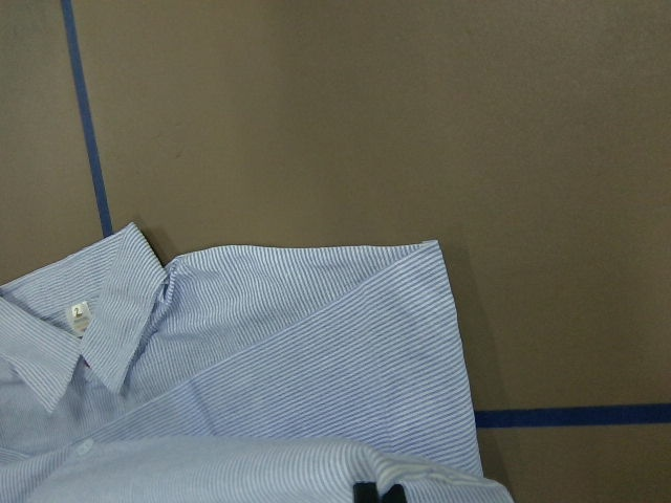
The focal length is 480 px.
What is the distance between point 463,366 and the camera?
25.6 cm

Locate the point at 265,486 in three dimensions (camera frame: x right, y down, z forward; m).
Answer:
(-0.028, 0.092, 0.189)

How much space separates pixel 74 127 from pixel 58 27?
75 millimetres

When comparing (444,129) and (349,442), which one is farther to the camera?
(444,129)

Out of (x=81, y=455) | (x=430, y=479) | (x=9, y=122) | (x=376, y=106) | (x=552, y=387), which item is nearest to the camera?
(x=430, y=479)

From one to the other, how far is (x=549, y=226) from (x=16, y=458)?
44.5cm

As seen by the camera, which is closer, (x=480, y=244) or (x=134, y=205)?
(x=480, y=244)

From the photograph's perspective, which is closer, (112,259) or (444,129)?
(444,129)

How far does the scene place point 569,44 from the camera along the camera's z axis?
0.234 m

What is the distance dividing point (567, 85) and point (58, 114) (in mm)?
345

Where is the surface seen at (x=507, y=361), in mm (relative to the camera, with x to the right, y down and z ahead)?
(90, 58, 255)

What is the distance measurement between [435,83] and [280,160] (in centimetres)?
10.1

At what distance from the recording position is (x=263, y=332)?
1.010ft

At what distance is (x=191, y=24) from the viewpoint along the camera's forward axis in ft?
1.020

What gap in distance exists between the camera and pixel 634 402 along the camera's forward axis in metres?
0.234

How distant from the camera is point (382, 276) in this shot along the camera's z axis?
0.272 metres

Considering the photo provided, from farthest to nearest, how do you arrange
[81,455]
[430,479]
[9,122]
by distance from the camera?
[9,122]
[81,455]
[430,479]

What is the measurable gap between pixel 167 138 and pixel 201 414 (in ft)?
0.614

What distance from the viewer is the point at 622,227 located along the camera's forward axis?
232mm

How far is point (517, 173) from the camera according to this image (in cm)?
24.7

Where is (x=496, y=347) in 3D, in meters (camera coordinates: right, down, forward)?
(0.084, 0.052, 0.257)

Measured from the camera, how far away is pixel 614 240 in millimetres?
233

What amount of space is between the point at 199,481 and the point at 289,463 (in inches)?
2.26
